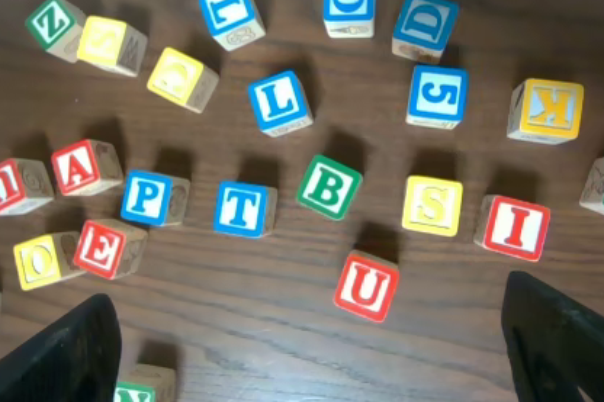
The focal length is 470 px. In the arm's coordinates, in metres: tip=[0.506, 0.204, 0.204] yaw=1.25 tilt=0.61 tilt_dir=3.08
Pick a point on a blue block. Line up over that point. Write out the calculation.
Blue block: pixel (240, 214)
Spot straight below the gripper: (352, 263)
Gap right in the image ~ -0.066 m
Gap up in the image ~ 0.028 m
Image right, in the arm's axes = (cos(yaw), sin(yaw)) = (cos(1.25), sin(1.25)) = (0.315, 0.949)
Image up, in the arm's axes = (-sin(yaw), cos(yaw)) = (-0.949, 0.315)
Move = gap right * image right + gap up * image up = -0.066 * (0.315, 0.949) + 0.028 * (-0.949, 0.315) = (-0.047, -0.054) m
Target = tip + move = (0.506, 0.204) + (-0.047, -0.054) = (0.459, 0.150) m
Length of the move = sqrt((-0.047)**2 + (-0.054)**2) = 0.072 m
Already lined up (within 0.02 m)? 0.072 >= 0.02, so no
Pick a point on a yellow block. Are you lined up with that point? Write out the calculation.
Yellow block: pixel (434, 193)
Spot straight below the gripper: (352, 263)
Gap right in the image ~ 0.046 m
Gap up in the image ~ 0.039 m
Image right, in the arm's axes = (cos(yaw), sin(yaw)) = (cos(1.25), sin(1.25)) = (0.315, 0.949)
Image up, in the arm's axes = (-sin(yaw), cos(yaw)) = (-0.949, 0.315)
Move = gap right * image right + gap up * image up = 0.046 * (0.315, 0.949) + 0.039 * (-0.949, 0.315) = (-0.023, 0.056) m
Target = tip + move = (0.506, 0.204) + (-0.023, 0.056) = (0.483, 0.260) m
Length of the move = sqrt((-0.023)**2 + 0.056**2) = 0.061 m
Lined up (within 0.02 m)? 0.061 >= 0.02, so no
